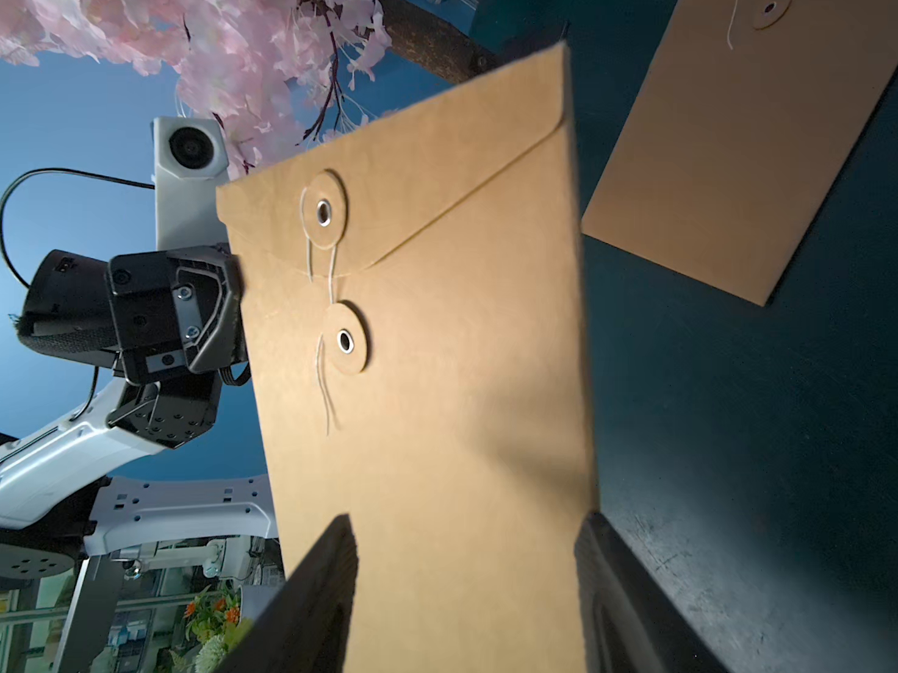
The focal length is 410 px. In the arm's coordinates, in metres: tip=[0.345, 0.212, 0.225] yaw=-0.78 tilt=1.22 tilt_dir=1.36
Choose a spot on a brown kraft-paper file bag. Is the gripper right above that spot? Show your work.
Brown kraft-paper file bag: at (429, 378)
Going straight down, the gripper lands at: (529, 541)
Error right in the picture ≈ -0.015 m
Error up in the picture ≈ 0.041 m
Picture right, in the arm's axes = (cos(yaw), sin(yaw)) = (cos(-0.78), sin(-0.78)) = (0.711, -0.703)
Picture up, in the arm's axes = (-sin(yaw), cos(yaw)) = (0.703, 0.711)
Move = error right · picture right + error up · picture up = -0.015 · (0.711, -0.703) + 0.041 · (0.703, 0.711) = (0.018, 0.040) m
Goal = tip + move = (0.345, 0.212) + (0.018, 0.040) = (0.363, 0.252) m
Distance to move = √(0.018² + 0.040²) = 0.044 m
Lined up (within 0.02 m)? 0.044 ≥ 0.02, so no
